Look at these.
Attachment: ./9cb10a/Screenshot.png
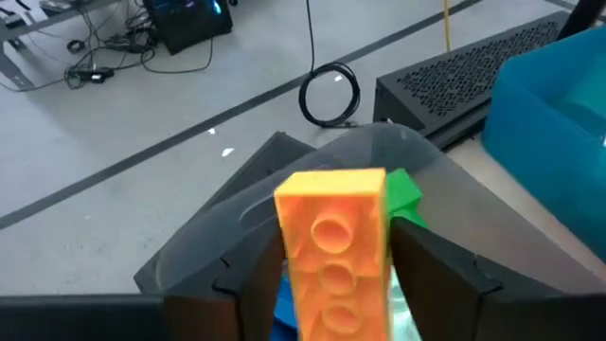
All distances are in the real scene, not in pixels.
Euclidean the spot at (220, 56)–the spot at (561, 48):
78.1 in
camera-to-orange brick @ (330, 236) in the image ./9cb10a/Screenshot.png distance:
3.6 in
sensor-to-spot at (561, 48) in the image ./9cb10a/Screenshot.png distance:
8.6 in
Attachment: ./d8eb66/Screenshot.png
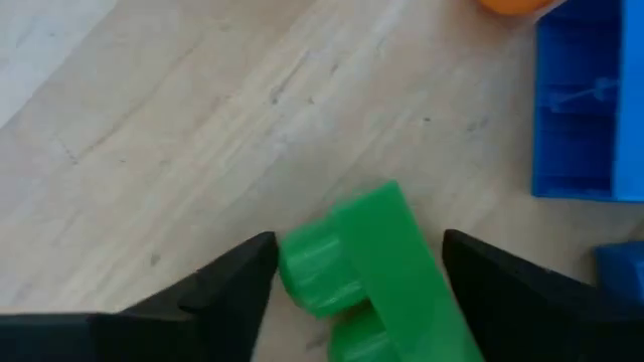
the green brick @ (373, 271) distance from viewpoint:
3.2 in
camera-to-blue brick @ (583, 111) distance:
4.0 in
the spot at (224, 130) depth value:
4.1 in
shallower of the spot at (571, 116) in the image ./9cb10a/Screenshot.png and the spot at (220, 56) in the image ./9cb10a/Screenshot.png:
The spot at (571, 116) in the image ./9cb10a/Screenshot.png
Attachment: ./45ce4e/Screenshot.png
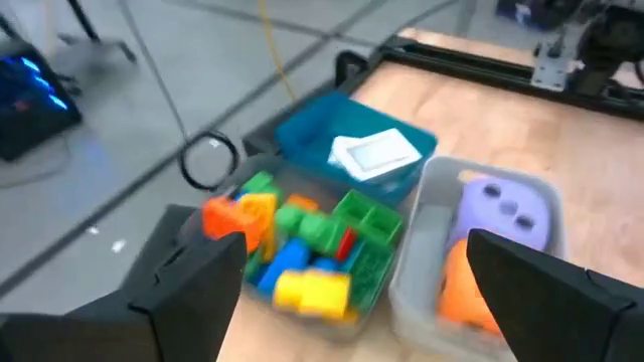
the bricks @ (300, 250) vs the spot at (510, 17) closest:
The bricks @ (300, 250)
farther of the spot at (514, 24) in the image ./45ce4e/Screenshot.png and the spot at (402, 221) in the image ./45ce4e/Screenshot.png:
The spot at (514, 24) in the image ./45ce4e/Screenshot.png
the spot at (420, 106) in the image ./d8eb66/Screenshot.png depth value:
4.2 in
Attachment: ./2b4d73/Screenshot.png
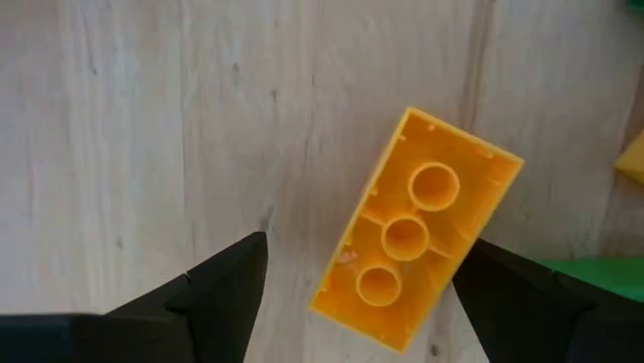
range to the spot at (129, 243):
5.0 in
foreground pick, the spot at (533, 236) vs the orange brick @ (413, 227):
The orange brick @ (413, 227)
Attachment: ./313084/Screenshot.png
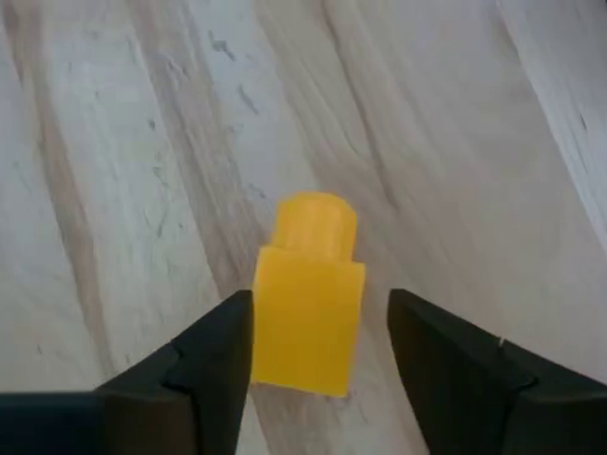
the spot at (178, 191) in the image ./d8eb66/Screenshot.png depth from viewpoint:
4.1 in
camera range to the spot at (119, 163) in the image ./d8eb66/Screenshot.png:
4.1 in
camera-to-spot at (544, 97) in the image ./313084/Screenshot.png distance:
6.6 in
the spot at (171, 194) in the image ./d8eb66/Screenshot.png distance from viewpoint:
4.1 in
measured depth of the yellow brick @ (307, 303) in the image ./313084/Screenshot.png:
4.2 in
